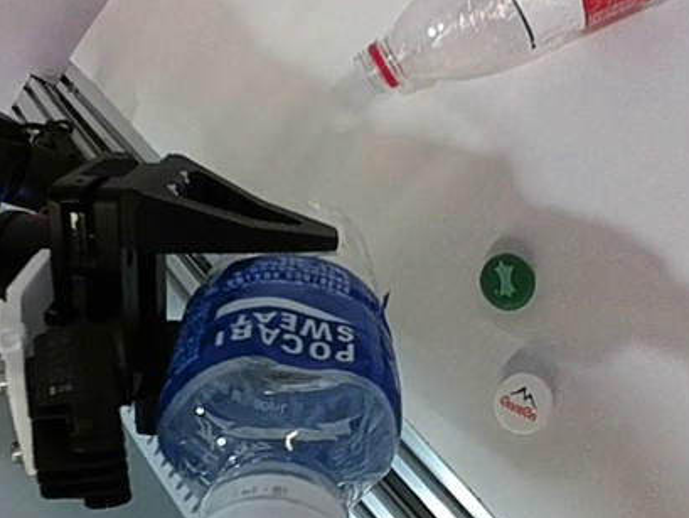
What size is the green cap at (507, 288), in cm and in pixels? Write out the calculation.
True size: about 3.1 cm
Edge pixels: (507, 253), (507, 311)
Size in the image = 311 - 253 = 58 px
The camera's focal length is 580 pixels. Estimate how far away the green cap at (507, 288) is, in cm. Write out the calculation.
Depth = focal length * true size / size in the image = 580 * 3.1 / 58 = 31.0 cm
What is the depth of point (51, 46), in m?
0.62
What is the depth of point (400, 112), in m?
0.35
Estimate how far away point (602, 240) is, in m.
0.27
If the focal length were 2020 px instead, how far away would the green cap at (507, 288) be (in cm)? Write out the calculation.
Depth = focal length * true size / size in the image = 2020 * 3.1 / 58 = 108.0 cm
